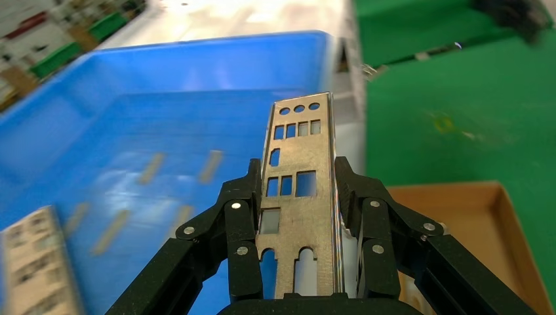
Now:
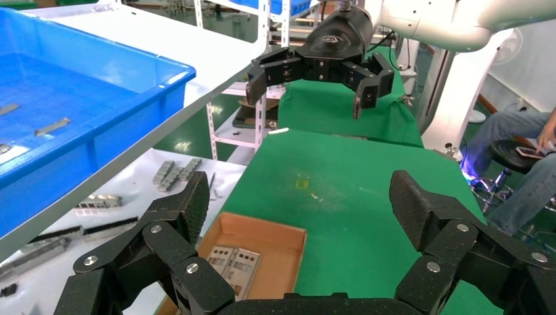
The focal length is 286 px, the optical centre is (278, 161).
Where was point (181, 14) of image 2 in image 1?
out of view
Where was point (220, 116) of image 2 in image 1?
hidden
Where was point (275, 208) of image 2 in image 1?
[428, 163]
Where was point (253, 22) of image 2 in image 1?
out of view
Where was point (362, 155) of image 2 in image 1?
[501, 64]
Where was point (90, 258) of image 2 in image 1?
on the gripper
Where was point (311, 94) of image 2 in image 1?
[384, 16]
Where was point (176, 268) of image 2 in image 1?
on the gripper
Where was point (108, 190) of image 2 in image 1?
hidden
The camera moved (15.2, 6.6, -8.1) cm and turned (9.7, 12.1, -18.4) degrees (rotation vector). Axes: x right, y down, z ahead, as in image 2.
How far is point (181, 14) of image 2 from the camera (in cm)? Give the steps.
Same point in image 1: out of view, so can't triangulate
Depth ≈ 406.7 cm
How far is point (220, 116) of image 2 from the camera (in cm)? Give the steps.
Same point in image 1: hidden, so can't triangulate
Depth ≈ 234.1 cm
